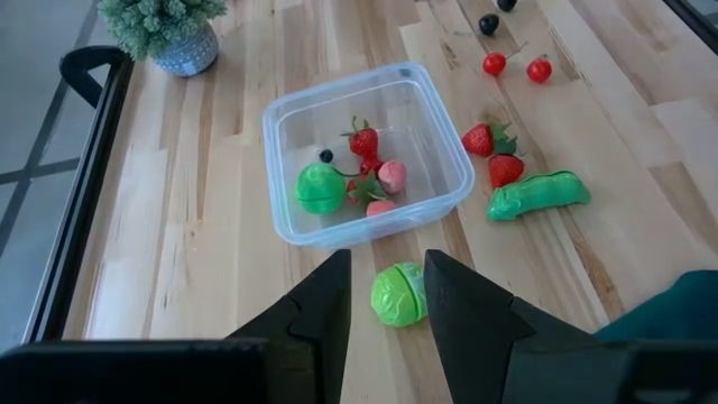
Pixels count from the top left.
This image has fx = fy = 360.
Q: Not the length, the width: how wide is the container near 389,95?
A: 17.9 centimeters
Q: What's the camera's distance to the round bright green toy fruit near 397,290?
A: 29.2 centimeters
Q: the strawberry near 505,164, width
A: 3.1 centimeters
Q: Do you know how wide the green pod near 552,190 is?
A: 2.9 centimeters
